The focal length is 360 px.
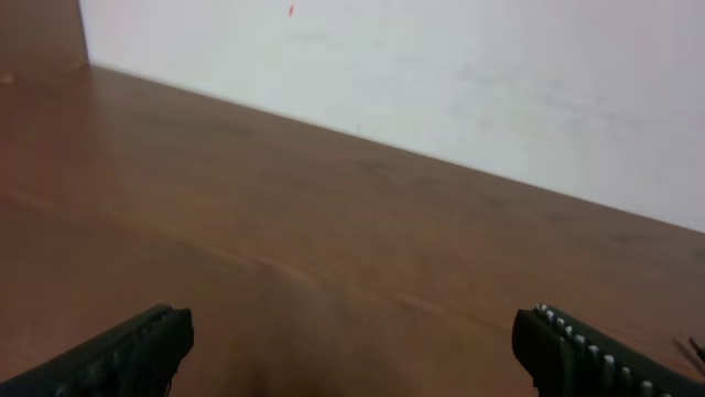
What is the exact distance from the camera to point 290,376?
9.85 inches

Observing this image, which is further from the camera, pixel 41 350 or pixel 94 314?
pixel 94 314

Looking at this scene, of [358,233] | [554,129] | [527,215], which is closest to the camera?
[358,233]

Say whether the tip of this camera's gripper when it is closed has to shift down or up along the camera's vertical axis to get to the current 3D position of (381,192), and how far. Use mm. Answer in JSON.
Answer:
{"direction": "up", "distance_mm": 42}

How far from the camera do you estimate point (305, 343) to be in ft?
0.90

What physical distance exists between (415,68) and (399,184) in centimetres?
18.9

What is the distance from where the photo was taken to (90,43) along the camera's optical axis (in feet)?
2.02

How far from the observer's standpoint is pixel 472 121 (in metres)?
0.58

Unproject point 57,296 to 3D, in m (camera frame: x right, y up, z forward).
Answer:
(-0.219, -0.071, 0.260)

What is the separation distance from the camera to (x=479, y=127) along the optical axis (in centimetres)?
58.5

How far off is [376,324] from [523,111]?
434 mm

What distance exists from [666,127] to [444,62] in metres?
0.35

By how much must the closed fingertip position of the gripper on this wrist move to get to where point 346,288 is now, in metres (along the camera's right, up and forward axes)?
(-0.007, -0.049, 0.235)

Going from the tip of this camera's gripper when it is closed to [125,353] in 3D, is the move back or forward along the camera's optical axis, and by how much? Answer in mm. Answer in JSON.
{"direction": "back", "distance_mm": 21}

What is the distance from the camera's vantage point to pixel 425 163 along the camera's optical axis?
1.947 ft

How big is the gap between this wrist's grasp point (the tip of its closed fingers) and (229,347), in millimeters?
199

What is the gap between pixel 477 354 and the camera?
30.1 centimetres

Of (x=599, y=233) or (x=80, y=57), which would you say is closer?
(x=599, y=233)

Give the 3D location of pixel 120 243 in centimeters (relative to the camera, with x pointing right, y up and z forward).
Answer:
(-20.7, -3.9, 31.4)

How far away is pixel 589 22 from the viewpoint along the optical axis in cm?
49.1

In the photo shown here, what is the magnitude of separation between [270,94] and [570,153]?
1.674 ft

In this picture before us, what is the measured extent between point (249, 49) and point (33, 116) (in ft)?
1.00

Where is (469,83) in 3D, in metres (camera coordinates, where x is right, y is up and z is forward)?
(0.178, 0.180, 0.555)

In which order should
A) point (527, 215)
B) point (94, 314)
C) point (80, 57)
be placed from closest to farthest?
point (94, 314), point (527, 215), point (80, 57)

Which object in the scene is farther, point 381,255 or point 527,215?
point 527,215

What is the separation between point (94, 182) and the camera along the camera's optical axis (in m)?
0.37

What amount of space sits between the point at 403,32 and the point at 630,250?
455 mm
